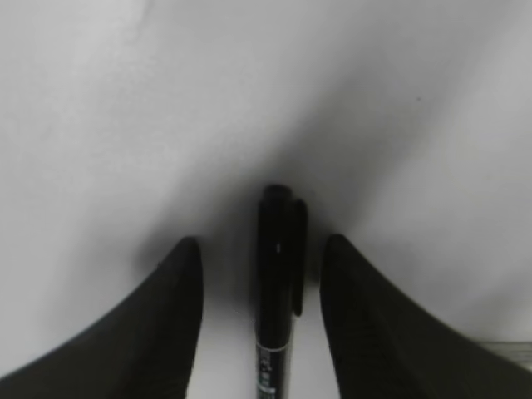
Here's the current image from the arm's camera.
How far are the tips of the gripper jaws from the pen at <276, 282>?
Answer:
The Euclidean distance from the gripper fingertips to the pen at <276, 282> is 0.3 in.
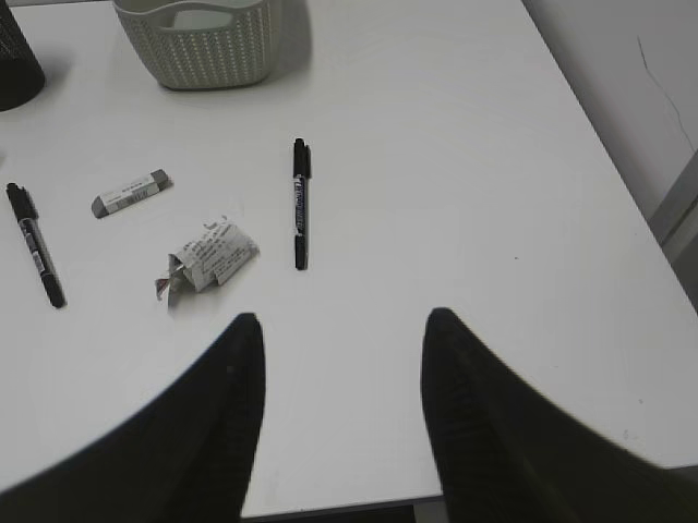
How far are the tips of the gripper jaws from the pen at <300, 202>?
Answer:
The Euclidean distance from the gripper fingertips to the pen at <300, 202> is 12.7 in.
